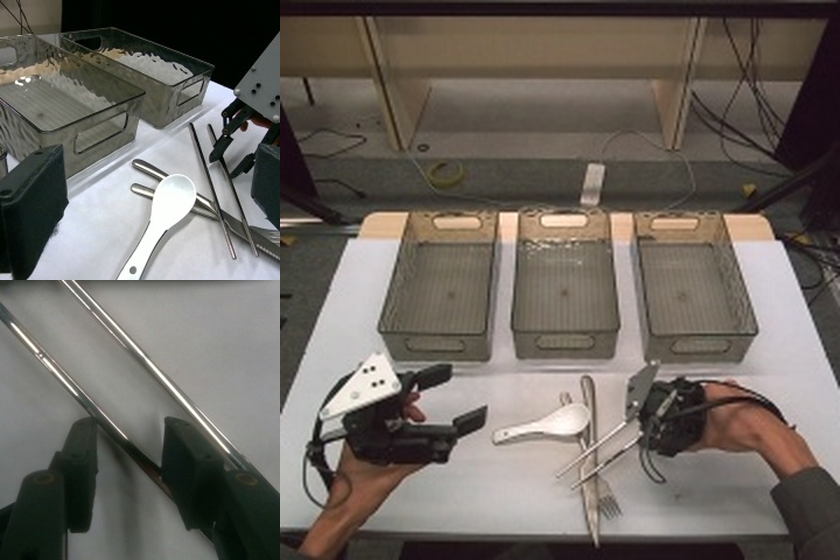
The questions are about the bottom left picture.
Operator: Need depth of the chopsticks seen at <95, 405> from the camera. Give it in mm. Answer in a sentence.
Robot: It's about 109 mm away.
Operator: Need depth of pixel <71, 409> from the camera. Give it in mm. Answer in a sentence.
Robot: It's about 106 mm away.
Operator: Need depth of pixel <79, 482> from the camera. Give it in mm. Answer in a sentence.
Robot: It's about 68 mm away.
